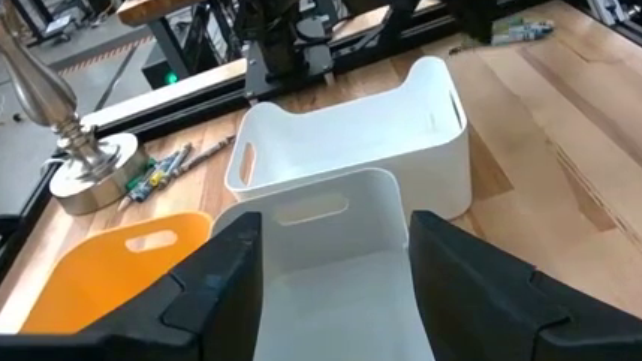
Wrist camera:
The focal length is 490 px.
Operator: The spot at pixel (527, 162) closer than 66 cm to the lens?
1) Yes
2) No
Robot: 1)
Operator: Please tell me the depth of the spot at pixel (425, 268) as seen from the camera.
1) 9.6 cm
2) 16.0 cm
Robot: 1)
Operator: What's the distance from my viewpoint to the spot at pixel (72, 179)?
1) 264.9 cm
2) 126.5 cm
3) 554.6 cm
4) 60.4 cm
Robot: 4)
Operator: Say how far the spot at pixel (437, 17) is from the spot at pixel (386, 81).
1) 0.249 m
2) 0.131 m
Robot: 2)
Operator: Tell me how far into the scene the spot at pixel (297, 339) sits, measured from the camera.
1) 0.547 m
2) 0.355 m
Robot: 2)
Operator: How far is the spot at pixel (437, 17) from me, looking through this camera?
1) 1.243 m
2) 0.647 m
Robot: 2)
